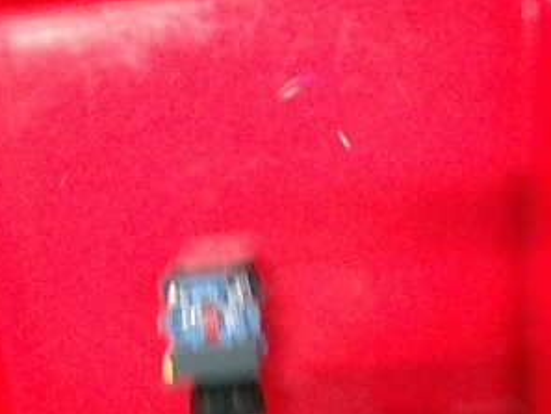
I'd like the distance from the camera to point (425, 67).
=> Approximately 10.5 inches
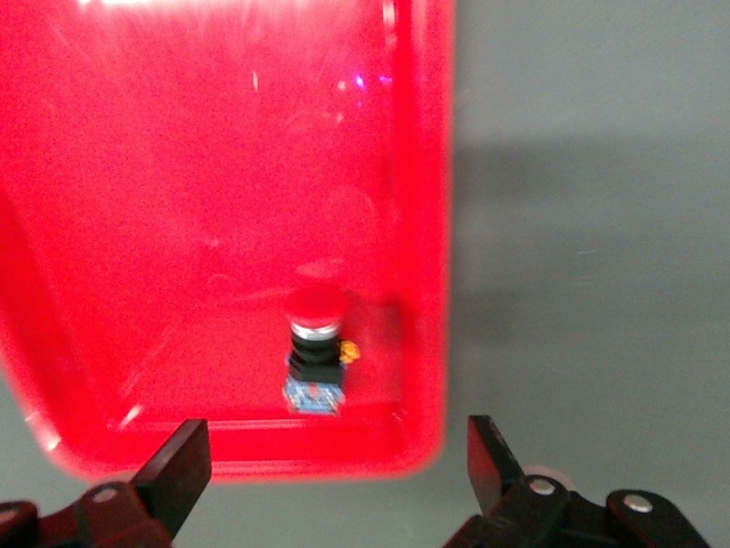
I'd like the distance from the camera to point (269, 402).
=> Approximately 11.9 inches
